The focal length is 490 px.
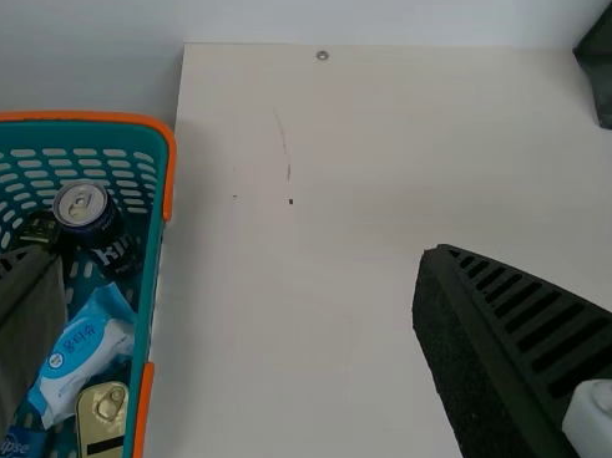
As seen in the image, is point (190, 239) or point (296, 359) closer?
point (296, 359)

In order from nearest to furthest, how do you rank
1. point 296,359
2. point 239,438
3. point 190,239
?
1. point 239,438
2. point 296,359
3. point 190,239

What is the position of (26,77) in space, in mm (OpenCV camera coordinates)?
(-378, -205, 626)

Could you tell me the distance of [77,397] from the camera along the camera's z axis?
0.491m

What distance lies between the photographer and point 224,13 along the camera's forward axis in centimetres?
55.7

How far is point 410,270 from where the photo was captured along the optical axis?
481mm

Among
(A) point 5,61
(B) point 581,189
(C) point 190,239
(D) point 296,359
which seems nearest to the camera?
(D) point 296,359

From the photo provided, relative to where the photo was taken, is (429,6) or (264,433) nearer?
(264,433)

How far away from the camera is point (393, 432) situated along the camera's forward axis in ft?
1.361

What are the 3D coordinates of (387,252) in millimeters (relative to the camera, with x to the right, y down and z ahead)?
(79, 22, 487)

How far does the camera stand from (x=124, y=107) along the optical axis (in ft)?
2.253

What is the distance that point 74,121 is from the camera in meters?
0.481

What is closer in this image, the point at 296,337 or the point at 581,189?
the point at 296,337

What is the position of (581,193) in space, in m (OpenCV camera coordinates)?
(0.292, -0.038, 0.534)

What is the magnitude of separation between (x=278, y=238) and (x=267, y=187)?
0.060 m

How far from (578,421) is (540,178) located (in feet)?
1.718

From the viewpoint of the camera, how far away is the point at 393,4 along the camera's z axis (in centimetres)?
55.9

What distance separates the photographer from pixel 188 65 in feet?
1.893

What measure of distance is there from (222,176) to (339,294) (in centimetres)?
17.5

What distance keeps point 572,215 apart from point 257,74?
1.250ft

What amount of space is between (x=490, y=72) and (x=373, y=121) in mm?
169

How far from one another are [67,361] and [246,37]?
42.6 centimetres

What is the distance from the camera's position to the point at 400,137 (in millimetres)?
549
